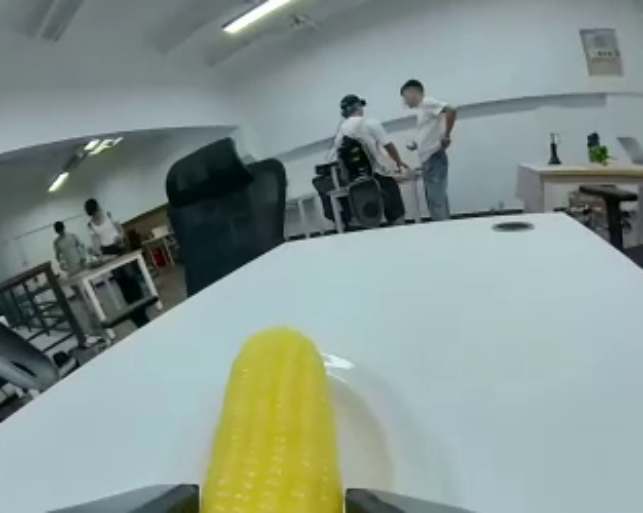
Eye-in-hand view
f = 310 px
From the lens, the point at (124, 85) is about 3394 mm away.
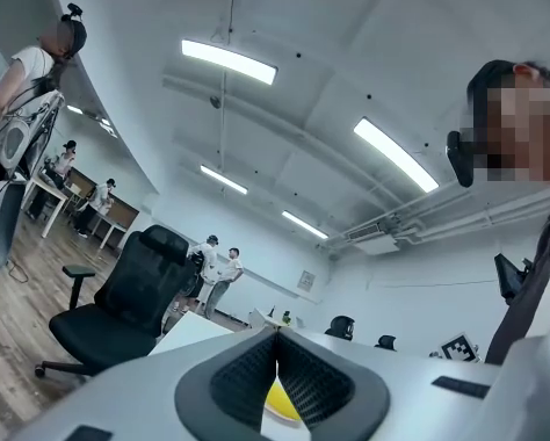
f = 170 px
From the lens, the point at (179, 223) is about 4551 mm away.
